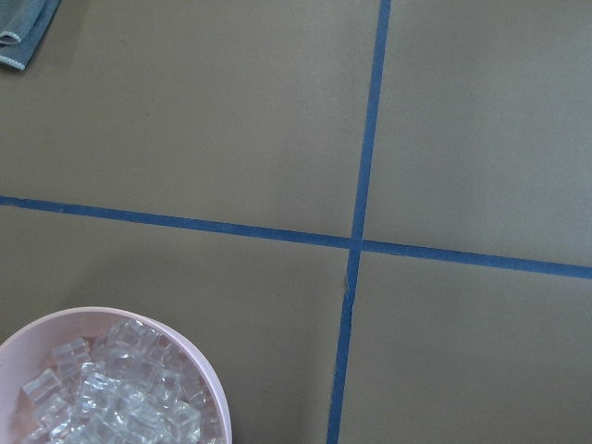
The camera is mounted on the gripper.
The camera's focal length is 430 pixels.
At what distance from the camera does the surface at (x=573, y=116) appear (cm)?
Approx. 38.5 centimetres.
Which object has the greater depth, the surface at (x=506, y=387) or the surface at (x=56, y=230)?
The surface at (x=56, y=230).
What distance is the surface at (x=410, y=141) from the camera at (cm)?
Approx. 39.7 centimetres.
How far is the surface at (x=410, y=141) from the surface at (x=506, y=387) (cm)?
Approx. 22.9 centimetres.
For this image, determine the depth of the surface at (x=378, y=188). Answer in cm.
Approx. 39.4 centimetres.
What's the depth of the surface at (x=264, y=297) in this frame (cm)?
Approx. 39.1 centimetres.
